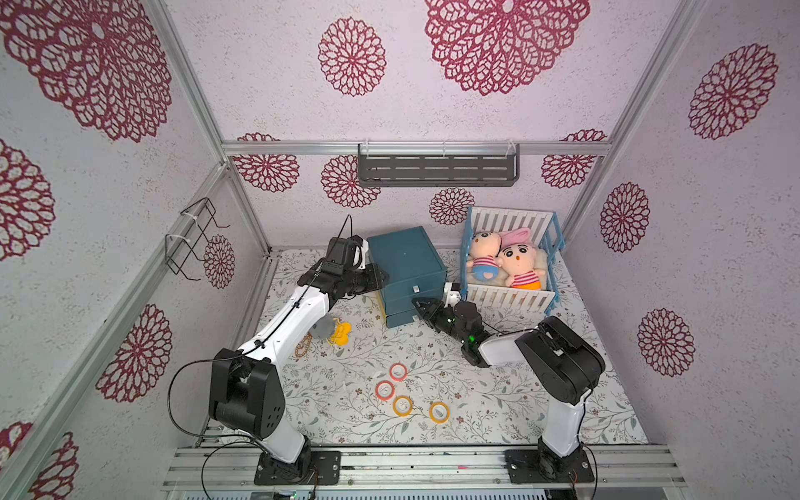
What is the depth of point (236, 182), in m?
1.02
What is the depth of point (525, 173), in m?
1.05
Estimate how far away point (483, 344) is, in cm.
72.1
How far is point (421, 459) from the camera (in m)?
0.77
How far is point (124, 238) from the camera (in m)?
0.64
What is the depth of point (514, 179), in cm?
94.4
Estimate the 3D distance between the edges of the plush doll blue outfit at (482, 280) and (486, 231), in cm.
17.3
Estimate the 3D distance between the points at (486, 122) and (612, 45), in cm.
33.3
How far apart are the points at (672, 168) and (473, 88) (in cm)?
54.0
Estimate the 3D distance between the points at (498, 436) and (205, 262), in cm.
95.1
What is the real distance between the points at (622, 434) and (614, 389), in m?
0.12
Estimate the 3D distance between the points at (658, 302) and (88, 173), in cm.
129.8
